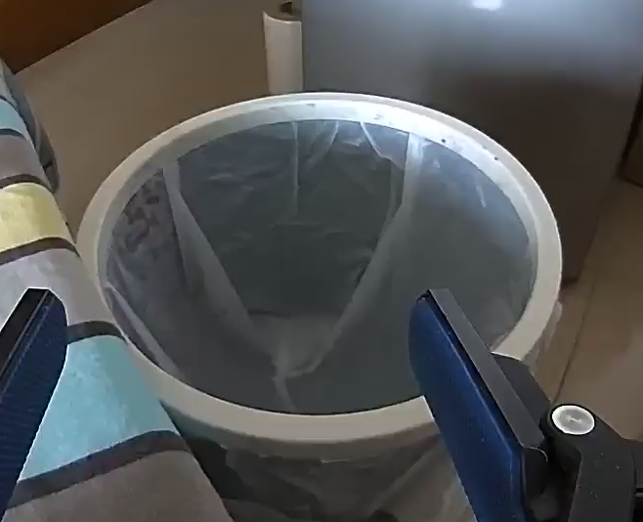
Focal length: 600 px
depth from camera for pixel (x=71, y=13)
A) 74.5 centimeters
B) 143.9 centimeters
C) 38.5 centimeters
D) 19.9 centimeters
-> B) 143.9 centimeters
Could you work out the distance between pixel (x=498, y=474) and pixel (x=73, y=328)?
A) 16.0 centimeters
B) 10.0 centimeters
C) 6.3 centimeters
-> A) 16.0 centimeters
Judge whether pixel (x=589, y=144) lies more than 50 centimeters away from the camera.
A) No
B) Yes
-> B) Yes
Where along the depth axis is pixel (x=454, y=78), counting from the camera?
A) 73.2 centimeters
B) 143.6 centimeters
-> A) 73.2 centimeters
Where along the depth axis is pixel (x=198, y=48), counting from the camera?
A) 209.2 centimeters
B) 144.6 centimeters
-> B) 144.6 centimeters
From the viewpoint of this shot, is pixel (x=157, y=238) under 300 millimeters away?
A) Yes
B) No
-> B) No
